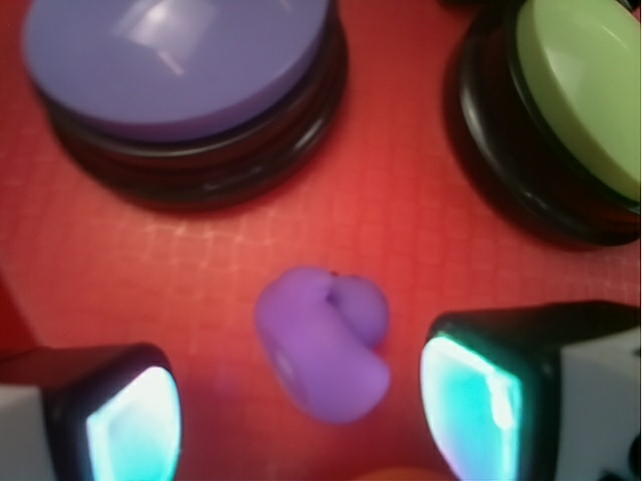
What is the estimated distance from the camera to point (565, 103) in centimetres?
6.8

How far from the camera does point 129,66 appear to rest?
6.3 cm

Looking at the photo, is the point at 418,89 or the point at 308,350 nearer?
the point at 308,350

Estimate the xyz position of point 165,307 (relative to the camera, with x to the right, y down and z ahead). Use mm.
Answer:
(-37, 16, 87)

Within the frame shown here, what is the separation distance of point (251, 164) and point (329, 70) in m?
0.033

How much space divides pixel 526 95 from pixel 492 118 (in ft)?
0.035

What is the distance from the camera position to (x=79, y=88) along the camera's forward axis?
0.202 feet

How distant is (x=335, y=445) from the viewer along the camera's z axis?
83 mm

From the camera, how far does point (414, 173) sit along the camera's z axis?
9.7 cm

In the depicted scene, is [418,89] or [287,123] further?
[418,89]

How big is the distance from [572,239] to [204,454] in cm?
11.5

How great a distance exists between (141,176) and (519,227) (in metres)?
0.104

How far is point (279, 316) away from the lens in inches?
2.59

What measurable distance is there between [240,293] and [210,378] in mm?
23

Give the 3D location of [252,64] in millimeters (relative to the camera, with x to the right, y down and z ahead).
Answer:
(-11, -37, 66)

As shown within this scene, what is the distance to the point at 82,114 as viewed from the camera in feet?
0.203

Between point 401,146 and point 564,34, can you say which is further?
point 401,146

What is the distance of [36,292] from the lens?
0.086 meters

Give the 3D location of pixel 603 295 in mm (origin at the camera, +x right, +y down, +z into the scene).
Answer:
(92, 15, 94)

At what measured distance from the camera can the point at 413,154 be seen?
0.098 m

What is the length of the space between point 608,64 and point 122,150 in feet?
0.372
